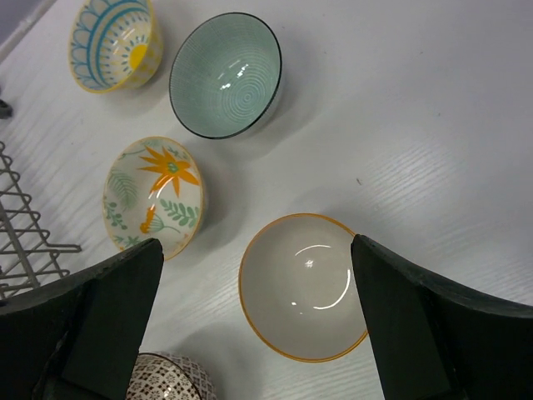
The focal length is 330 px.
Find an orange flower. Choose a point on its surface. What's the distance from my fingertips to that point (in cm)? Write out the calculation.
Where the fingertips would meet: pixel (256, 245), depth ≈ 14.9 cm
Orange flower: pixel (171, 168), depth ≈ 35.0 cm
Ahead = object depth − fingertip depth = 35.0 − 14.9 = 20.1 cm
Right of the fingertips ≈ -9.8 cm
Down from the fingertips ≈ -5.5 cm
Total distance = √(ahead² + right² + down²) = √(20.1² + (-9.8)² + (-5.5)²) = 23.0 cm
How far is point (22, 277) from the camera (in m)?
0.410
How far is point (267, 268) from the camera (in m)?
0.299
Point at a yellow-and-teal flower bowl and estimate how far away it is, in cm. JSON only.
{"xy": [115, 45], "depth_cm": 39.4}
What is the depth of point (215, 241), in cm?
34.1
